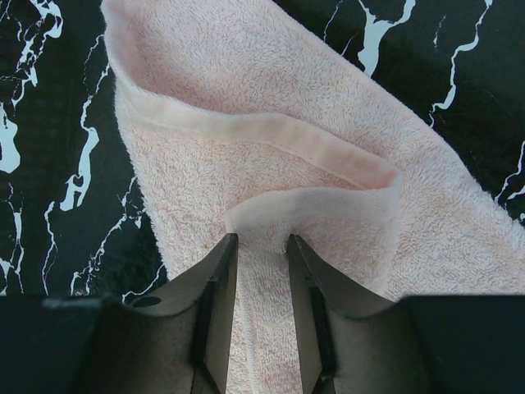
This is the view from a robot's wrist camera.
**Tell me how much farther the gripper must advance to line up with the towel seen at 257,137. Use cm. Tell me briefly.**
3 centimeters.

**Gripper pointing at the towel seen at 257,137 with under 2.1 centimeters of offset from its axis? (Y/N)**
N

